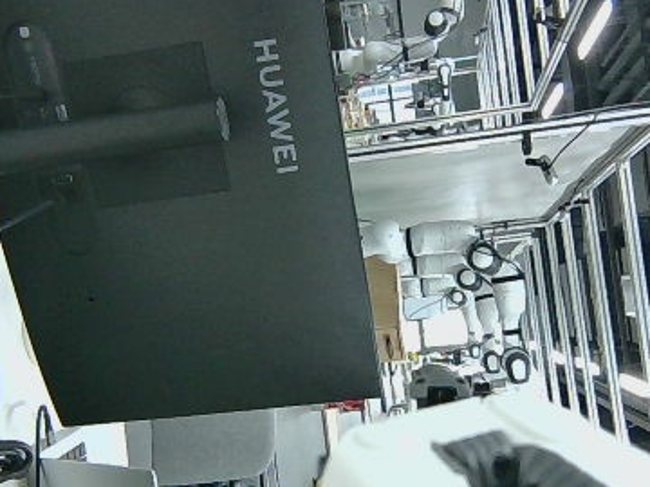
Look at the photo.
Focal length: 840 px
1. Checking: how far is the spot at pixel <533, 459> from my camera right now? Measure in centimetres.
10.4
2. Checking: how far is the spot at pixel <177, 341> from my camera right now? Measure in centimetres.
74.3
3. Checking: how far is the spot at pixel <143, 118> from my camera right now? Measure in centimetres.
63.8
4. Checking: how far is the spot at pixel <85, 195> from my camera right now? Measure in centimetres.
72.7
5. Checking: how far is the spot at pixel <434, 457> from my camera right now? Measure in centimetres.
10.4
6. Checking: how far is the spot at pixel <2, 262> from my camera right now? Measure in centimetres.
90.2
